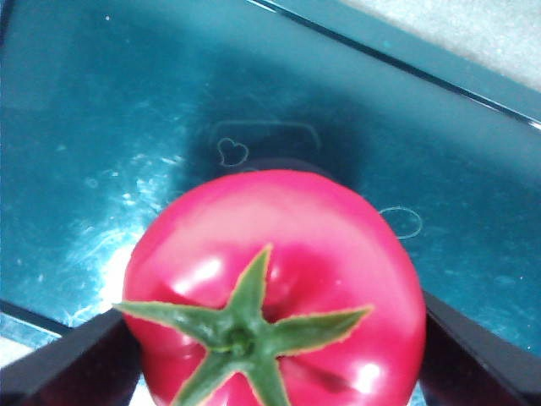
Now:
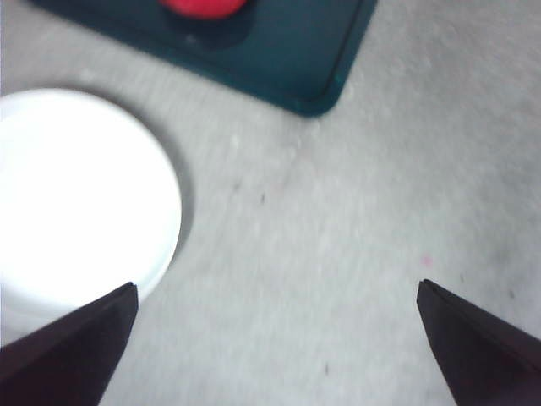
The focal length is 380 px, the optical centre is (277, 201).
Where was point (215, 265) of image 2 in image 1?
out of view
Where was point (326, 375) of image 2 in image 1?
out of view
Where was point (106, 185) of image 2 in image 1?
out of view
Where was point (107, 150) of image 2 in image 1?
out of view
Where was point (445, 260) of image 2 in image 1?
out of view
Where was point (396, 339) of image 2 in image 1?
out of view
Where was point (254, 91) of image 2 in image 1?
out of view
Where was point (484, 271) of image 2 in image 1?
out of view
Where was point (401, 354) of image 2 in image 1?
out of view
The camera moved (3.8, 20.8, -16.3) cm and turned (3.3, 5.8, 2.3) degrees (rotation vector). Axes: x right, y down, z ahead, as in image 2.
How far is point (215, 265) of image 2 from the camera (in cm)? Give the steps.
In image 1: out of view, so can't triangulate
Depth: about 32.7 cm
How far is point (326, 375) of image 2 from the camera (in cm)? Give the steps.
In image 1: out of view, so can't triangulate
Depth: about 34.4 cm
